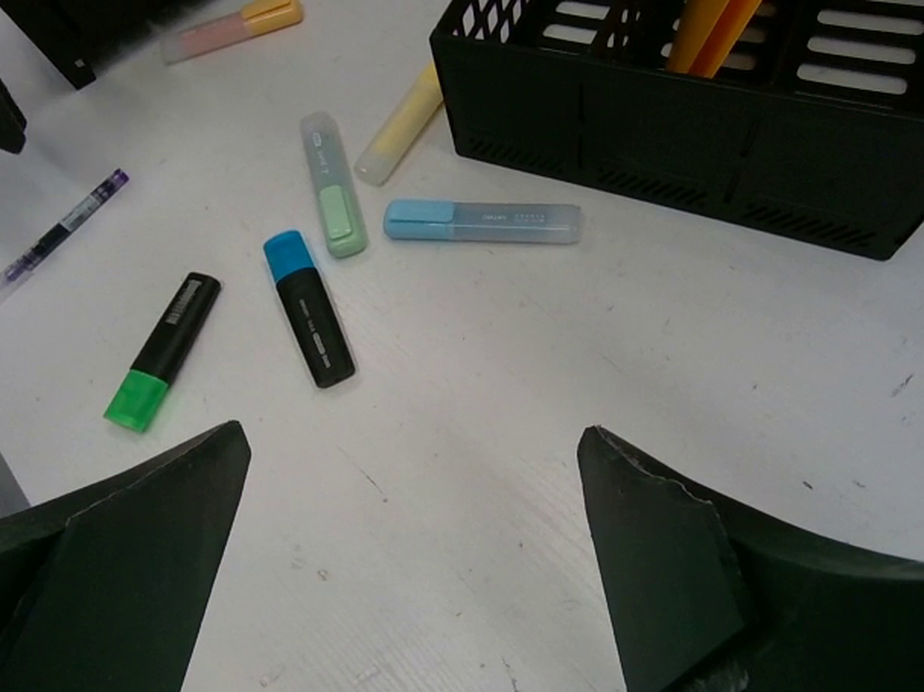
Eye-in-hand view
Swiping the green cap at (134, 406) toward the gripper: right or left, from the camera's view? right
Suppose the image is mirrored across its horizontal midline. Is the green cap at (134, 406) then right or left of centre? left
